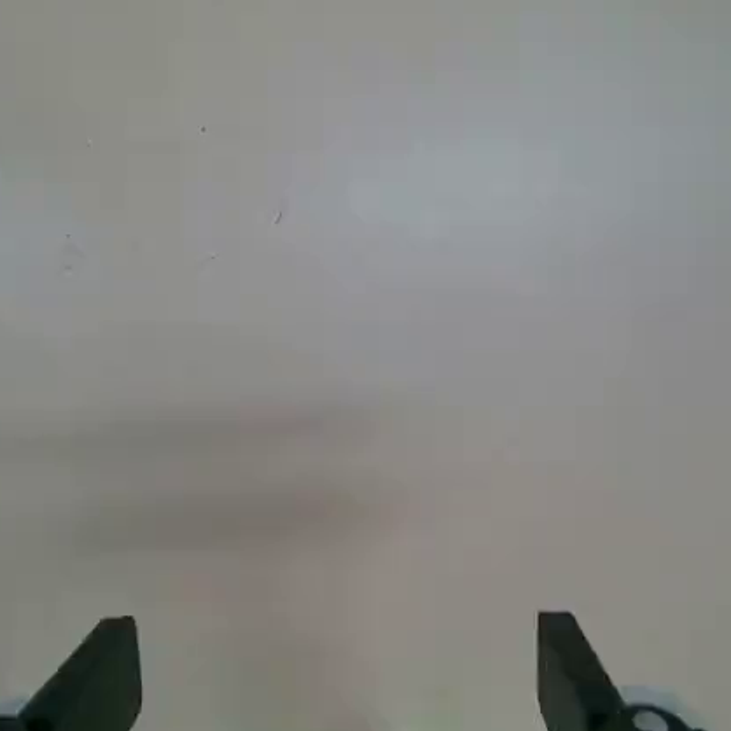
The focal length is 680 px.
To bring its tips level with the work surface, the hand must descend 48cm.
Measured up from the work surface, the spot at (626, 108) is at 0cm.
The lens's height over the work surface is 63cm.
